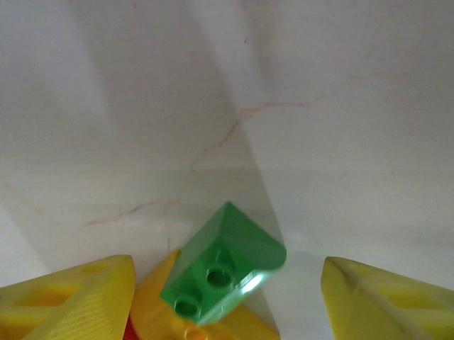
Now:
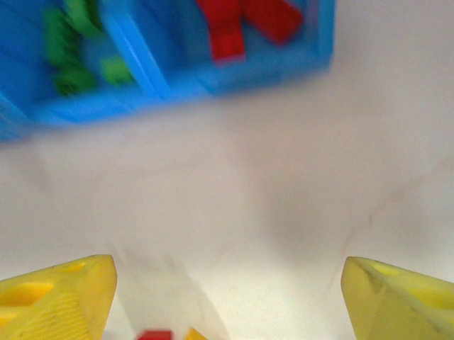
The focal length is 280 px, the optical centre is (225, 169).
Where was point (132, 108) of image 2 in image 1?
out of view
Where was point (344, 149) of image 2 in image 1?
out of view
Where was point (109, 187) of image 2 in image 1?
out of view
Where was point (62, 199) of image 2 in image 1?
out of view
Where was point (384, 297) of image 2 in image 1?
on the gripper
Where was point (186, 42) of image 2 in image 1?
out of view
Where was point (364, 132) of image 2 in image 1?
out of view
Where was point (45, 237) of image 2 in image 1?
out of view
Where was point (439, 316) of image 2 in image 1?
on the gripper
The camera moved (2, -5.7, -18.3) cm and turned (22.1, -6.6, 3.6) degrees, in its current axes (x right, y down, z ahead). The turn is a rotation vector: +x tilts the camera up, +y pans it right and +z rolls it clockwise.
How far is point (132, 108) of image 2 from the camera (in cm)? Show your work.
Same point in image 1: out of view, so can't triangulate
Depth by eye ≈ 26.5 cm
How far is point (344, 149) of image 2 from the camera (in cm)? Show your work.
Same point in image 1: out of view, so can't triangulate
Depth by eye ≈ 26.2 cm
